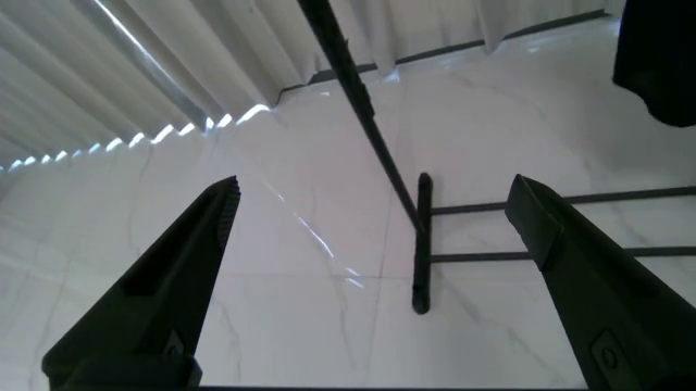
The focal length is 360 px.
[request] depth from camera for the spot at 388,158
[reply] Approximately 68.4 cm.
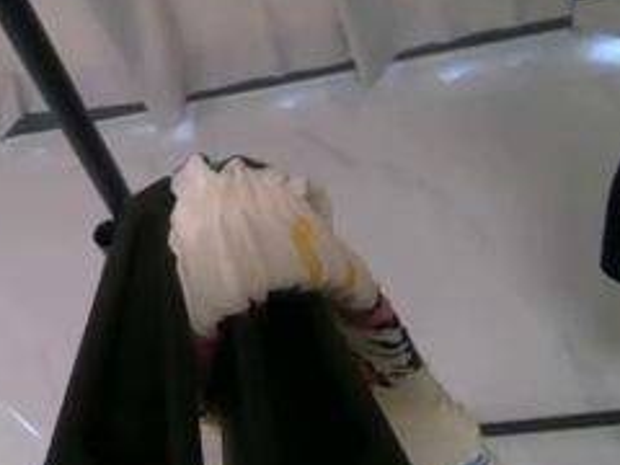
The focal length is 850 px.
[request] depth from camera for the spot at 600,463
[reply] Approximately 119.8 cm.
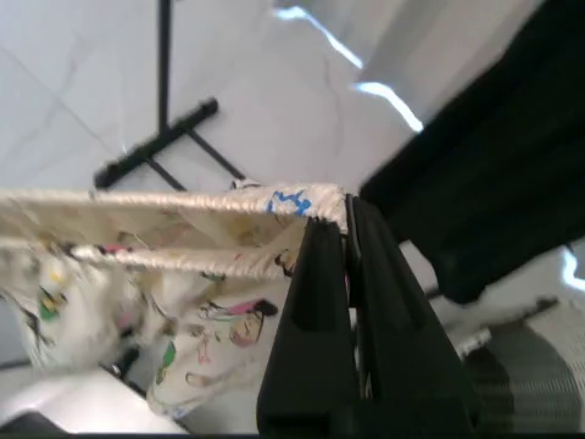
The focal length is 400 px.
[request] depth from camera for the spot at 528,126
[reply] Approximately 37.3 cm.
